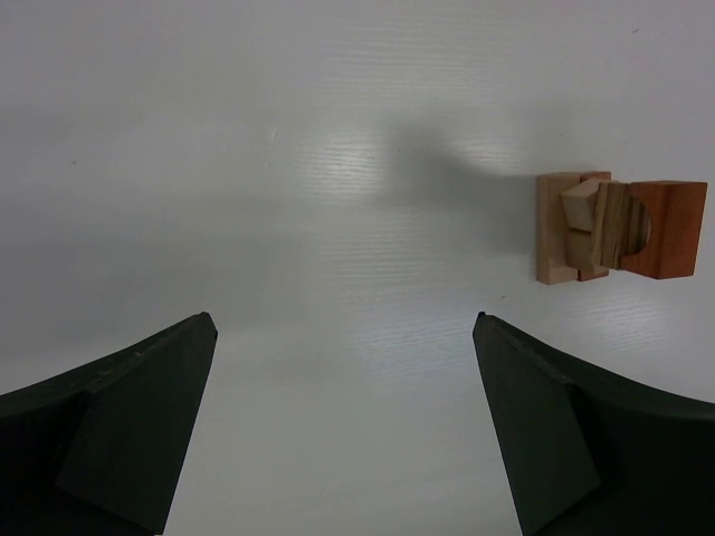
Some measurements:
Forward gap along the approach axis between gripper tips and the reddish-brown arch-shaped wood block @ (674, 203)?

11.6 cm.

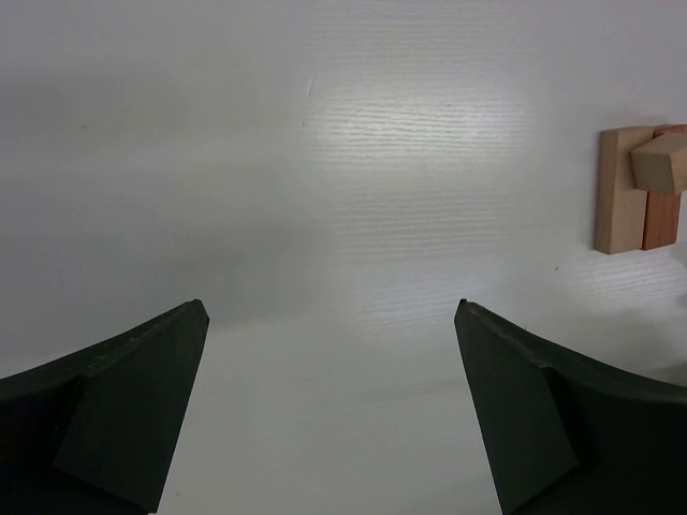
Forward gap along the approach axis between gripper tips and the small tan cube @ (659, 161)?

13.9 cm.

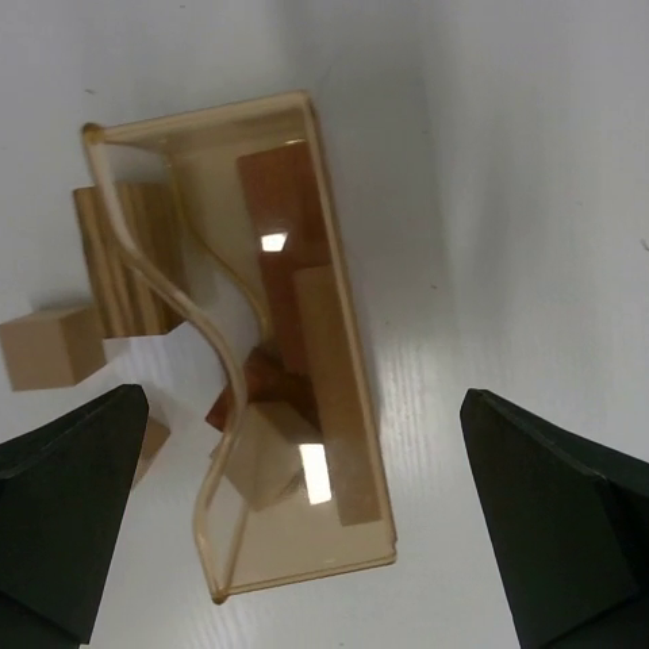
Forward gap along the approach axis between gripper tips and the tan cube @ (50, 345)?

5.8 cm.

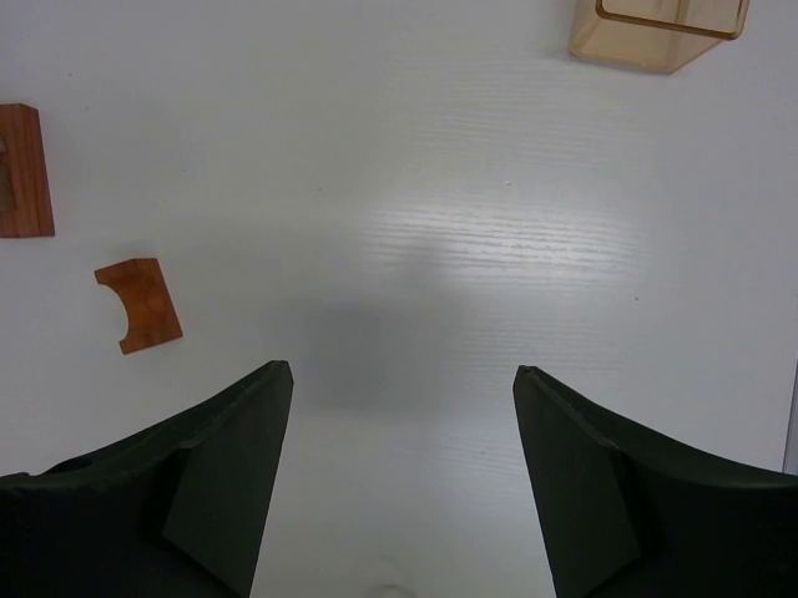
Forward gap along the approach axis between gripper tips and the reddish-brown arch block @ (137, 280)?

15.1 cm.

